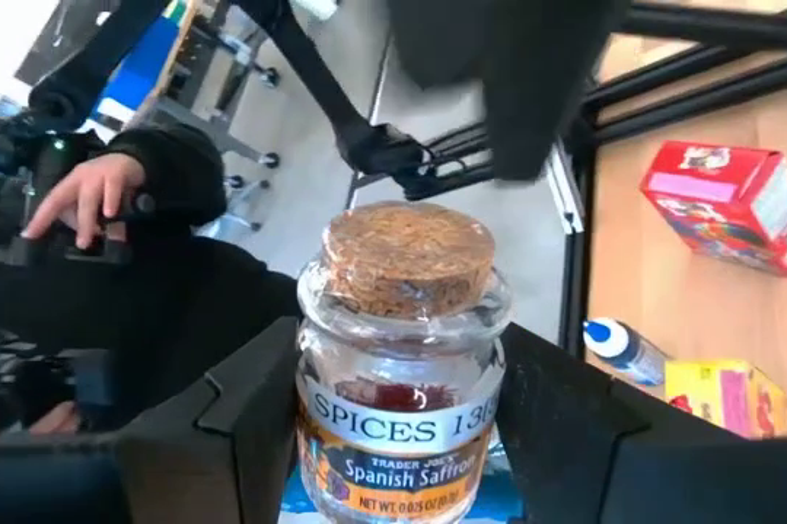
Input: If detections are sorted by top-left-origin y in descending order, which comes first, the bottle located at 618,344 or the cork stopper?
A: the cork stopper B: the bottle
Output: B
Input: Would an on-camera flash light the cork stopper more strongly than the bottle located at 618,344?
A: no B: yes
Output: B
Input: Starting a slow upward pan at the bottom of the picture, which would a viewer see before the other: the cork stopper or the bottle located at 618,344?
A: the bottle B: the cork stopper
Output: A
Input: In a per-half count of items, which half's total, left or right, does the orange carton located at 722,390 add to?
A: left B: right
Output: B
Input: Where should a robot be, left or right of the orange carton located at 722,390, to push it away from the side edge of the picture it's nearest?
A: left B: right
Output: B
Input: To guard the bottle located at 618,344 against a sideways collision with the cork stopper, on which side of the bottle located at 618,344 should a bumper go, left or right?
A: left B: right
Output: A
